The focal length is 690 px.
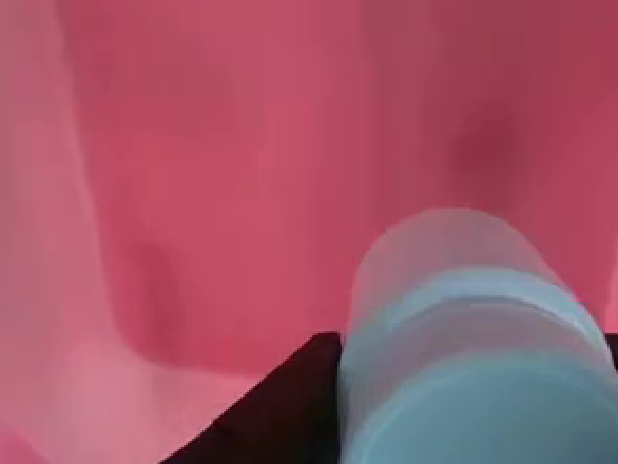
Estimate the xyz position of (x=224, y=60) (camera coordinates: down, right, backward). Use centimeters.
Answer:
(-4.7, -2.2, -19.4)

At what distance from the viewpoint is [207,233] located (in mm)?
220

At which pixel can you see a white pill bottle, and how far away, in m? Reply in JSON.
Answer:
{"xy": [490, 414], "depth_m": 0.067}

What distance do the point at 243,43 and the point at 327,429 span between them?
132 mm

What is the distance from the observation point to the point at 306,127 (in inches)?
7.65

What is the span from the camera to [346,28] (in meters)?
0.18

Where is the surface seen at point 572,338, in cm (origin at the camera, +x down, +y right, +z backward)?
(1.2, 2.9, -7.2)

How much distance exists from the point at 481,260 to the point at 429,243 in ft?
0.06

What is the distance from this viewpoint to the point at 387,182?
0.19 metres

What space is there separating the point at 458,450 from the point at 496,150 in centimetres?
12.4

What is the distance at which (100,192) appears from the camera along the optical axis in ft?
0.75

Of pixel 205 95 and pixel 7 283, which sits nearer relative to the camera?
pixel 205 95

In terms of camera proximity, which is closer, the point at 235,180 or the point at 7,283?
the point at 235,180

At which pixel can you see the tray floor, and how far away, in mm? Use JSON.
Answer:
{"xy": [256, 74], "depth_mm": 193}

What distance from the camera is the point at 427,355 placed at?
2.79 inches

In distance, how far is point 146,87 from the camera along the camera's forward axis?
20.6cm

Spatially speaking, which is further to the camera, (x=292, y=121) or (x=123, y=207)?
(x=123, y=207)

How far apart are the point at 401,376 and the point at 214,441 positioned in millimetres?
20

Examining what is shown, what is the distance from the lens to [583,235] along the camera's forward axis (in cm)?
18.1
